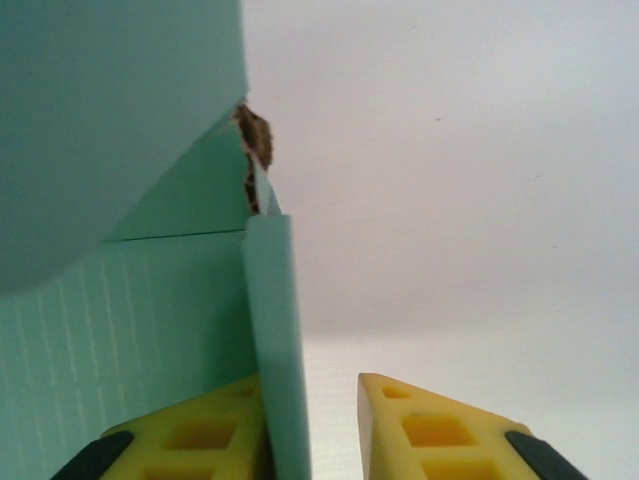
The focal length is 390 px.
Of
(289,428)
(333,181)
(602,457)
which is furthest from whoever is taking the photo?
(333,181)

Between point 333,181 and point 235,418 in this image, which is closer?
point 235,418

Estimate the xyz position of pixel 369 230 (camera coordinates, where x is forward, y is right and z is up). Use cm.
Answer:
(23.5, 2.9, 0.5)

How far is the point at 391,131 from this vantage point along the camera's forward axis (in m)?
0.254

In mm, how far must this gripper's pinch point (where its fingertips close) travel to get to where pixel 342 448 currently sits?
129

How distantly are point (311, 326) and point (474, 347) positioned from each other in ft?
0.291

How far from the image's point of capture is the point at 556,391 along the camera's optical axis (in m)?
0.191

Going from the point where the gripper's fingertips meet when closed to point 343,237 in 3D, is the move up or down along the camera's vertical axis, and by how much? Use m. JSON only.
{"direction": "up", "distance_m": 0.037}

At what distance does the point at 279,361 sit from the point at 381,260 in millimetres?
168

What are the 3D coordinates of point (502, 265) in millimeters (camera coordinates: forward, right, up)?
(214, 100, -14)

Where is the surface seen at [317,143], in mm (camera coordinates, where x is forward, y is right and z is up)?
(260, -3, 64)

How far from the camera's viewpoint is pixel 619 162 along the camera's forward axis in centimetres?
22.1

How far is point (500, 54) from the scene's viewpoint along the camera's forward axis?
25.7cm

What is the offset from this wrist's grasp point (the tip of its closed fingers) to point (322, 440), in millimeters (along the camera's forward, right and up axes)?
(109, 0, -69)

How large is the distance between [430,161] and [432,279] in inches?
2.94

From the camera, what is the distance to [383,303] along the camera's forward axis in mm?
220

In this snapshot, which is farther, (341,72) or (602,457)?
(341,72)

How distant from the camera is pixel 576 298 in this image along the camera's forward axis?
0.664 feet

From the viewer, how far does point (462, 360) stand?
0.203 meters

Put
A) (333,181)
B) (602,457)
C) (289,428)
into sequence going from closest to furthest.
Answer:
(289,428) < (602,457) < (333,181)

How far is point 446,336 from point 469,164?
104mm

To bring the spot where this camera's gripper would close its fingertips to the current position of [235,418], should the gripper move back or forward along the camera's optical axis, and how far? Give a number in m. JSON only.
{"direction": "back", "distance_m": 0.024}

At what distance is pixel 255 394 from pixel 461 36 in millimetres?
278

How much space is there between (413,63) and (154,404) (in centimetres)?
25.5

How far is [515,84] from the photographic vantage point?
24.8cm

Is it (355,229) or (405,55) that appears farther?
(405,55)

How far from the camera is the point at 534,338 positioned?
200 millimetres
